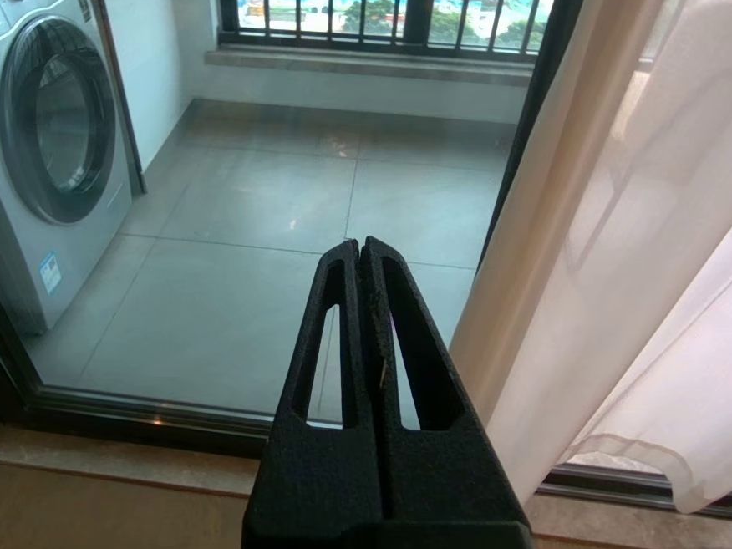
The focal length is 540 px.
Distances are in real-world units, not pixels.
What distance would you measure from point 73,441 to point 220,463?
0.337 metres

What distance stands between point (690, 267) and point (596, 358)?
149 millimetres

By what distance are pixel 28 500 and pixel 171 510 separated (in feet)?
0.963

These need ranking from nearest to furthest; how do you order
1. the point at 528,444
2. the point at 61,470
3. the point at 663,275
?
the point at 663,275 < the point at 528,444 < the point at 61,470

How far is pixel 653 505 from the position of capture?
3.822ft

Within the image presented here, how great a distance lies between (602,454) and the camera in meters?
1.140

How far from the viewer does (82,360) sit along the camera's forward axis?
3.946 ft

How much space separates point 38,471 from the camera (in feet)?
3.503

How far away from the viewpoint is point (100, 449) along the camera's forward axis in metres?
1.130

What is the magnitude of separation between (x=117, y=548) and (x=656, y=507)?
1.090m

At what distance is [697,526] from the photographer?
114.6 centimetres

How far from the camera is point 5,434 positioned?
110.8 centimetres

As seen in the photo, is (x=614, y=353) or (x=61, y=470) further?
(x=61, y=470)

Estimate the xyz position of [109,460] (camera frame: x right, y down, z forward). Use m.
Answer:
(-0.559, 0.403, 1.109)

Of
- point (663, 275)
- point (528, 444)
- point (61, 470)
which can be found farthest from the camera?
point (61, 470)

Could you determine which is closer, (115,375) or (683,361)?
(683,361)

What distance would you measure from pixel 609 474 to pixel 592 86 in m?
0.990

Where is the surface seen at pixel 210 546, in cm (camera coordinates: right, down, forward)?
(-30.2, 52.3, 100.0)

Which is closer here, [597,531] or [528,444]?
[528,444]

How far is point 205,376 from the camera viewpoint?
1208 mm

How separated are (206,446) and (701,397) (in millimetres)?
940

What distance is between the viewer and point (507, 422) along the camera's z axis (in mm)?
785

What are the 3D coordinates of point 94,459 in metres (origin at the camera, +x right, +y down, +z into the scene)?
(-0.591, 0.402, 1.108)
